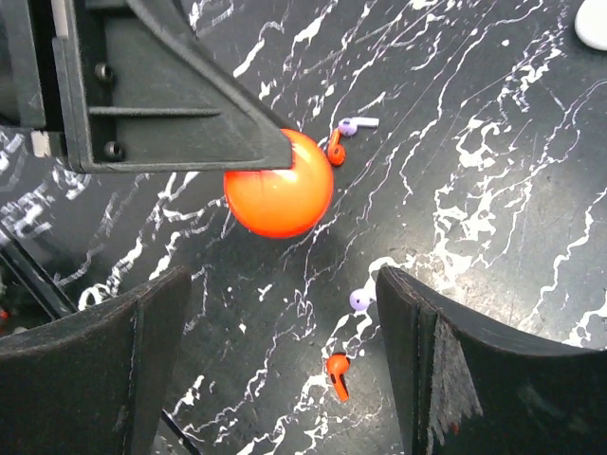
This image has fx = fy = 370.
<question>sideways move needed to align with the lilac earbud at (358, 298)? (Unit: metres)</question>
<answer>0.050 m to the right</answer>
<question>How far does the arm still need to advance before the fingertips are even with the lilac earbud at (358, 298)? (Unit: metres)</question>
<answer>0.056 m</answer>
